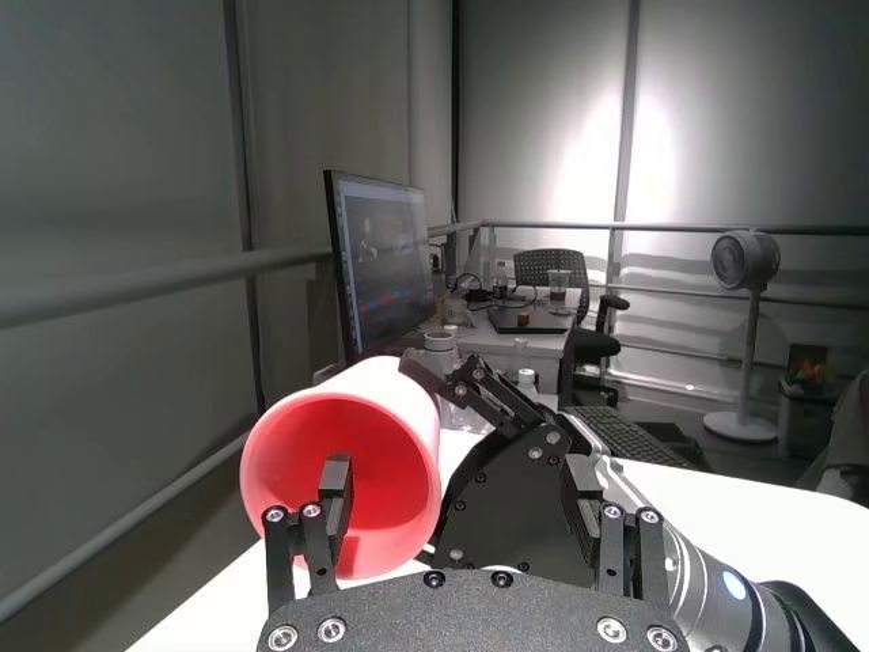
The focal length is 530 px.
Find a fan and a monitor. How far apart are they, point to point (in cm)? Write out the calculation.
Fan: pixel (747, 257), depth ~ 221.7 cm
Monitor: pixel (378, 230), depth ~ 114.3 cm
Gap in the image plane ~ 144.7 cm
Depth gap = 221.7 - 114.3 = 107.4 cm
Distance = sqrt(gap in the image plane**2 + depth gap**2) = sqrt(144.7**2 + 107.4**2) = 180.2 cm
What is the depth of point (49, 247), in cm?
80.5
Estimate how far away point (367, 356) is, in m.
1.068
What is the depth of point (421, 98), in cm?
244.7
